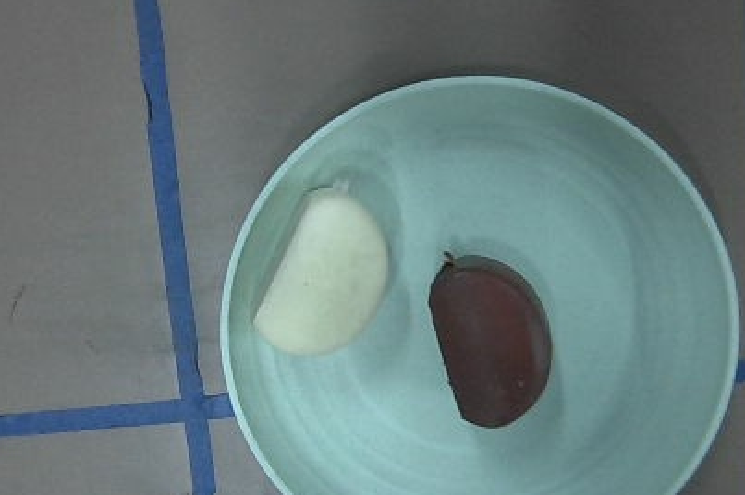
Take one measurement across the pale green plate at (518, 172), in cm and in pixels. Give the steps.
Physical size ~ 19.8 cm
Edges: (222, 327), (736, 327)
Apparent size = 736 - 222 = 514 px
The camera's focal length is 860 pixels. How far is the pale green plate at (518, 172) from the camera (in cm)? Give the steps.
Depth = focal length * physical size / apparent size = 860 * 19.8 / 514 = 33.1 cm
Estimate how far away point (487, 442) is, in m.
0.360
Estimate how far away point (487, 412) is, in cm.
31.9
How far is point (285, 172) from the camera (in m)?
0.324
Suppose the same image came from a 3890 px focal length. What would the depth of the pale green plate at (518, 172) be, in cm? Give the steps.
Depth = focal length * physical size / apparent size = 3890 * 19.8 / 514 = 149.8 cm
